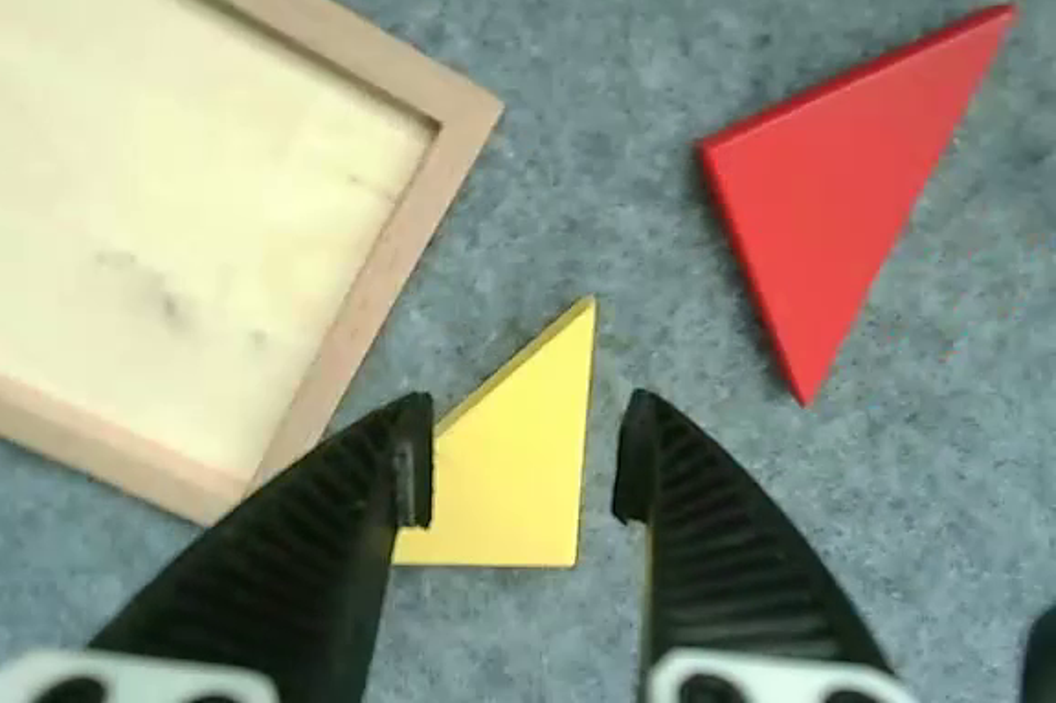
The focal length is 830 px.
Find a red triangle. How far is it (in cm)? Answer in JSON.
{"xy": [818, 178], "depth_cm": 17.8}
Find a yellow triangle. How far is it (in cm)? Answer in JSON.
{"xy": [507, 487], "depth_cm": 20.0}
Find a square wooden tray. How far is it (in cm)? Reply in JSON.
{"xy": [171, 180], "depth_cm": 18.4}
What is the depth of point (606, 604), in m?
0.22
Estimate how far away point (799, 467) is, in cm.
21.0
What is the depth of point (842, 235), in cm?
18.3
